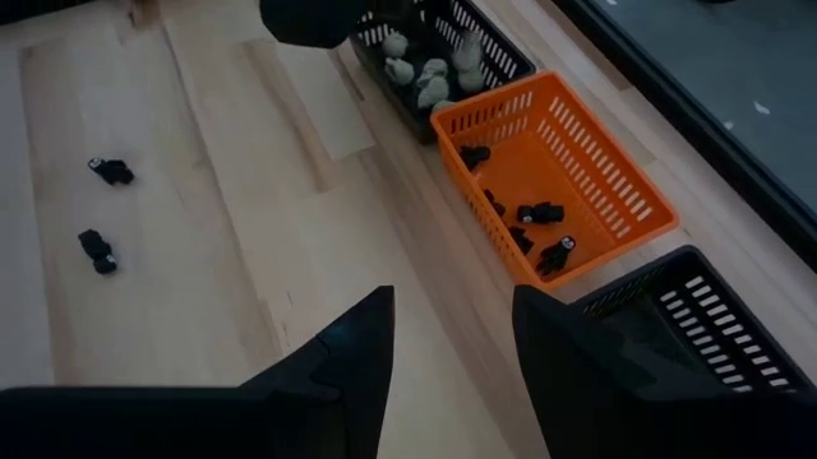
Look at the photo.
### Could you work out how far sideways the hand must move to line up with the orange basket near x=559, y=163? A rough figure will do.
Right: 114 millimeters

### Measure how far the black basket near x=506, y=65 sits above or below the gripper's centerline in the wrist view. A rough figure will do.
Up: 65 millimeters

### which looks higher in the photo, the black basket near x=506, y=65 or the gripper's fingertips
The black basket near x=506, y=65

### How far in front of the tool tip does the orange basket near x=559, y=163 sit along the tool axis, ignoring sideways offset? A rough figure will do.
253 millimeters

